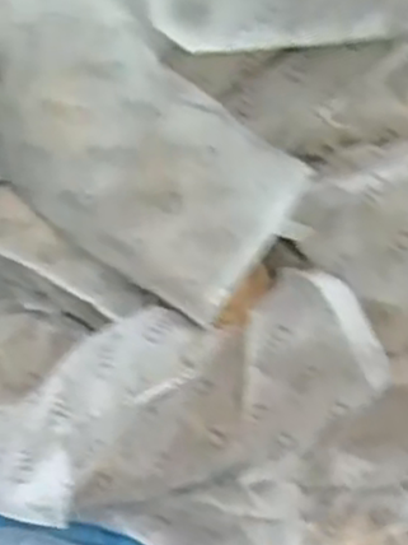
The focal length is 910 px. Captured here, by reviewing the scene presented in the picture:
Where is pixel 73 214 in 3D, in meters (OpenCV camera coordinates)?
(-0.087, -0.038, 0.606)

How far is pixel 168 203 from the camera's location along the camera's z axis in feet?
1.925

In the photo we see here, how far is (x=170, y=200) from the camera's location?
0.587 metres

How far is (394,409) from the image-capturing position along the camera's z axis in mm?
637

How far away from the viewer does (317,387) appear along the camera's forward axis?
0.581 meters

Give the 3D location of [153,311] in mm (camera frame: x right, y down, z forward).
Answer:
(-33, 26, 600)

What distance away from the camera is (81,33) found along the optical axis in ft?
1.901

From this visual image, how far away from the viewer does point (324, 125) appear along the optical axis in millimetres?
589

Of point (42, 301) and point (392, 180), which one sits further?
point (42, 301)

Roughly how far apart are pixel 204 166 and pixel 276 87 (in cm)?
8.0

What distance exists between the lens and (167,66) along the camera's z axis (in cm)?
60.7

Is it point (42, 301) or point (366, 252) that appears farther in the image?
point (42, 301)

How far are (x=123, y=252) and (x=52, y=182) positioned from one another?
2.65 inches

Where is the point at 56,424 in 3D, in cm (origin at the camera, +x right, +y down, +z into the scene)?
(-9.1, 9.4, 56.0)

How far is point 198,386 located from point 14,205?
0.583 ft

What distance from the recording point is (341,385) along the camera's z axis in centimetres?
57.9

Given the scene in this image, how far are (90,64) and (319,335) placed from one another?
0.224 meters

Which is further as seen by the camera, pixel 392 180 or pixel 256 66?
pixel 256 66

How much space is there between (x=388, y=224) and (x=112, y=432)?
0.699ft

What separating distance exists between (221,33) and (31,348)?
0.827 ft

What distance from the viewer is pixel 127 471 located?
0.592 metres
